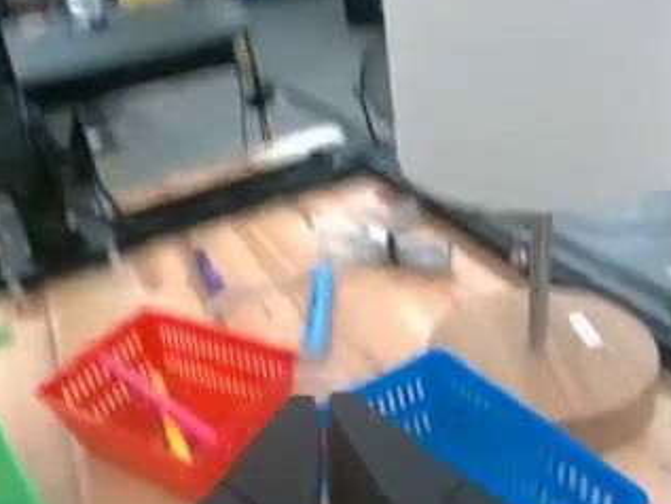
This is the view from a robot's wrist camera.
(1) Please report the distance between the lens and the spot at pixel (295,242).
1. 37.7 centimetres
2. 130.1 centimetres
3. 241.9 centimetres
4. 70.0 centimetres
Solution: 4
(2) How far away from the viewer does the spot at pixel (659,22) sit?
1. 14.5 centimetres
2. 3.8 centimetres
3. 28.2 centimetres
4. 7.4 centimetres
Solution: 3
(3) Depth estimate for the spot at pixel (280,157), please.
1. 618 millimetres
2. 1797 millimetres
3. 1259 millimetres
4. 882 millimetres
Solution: 4
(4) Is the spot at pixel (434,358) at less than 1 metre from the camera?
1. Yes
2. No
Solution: 1
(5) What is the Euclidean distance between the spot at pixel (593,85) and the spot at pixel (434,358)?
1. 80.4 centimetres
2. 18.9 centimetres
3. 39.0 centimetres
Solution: 2
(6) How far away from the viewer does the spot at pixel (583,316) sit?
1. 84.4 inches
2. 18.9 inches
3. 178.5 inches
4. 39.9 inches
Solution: 2
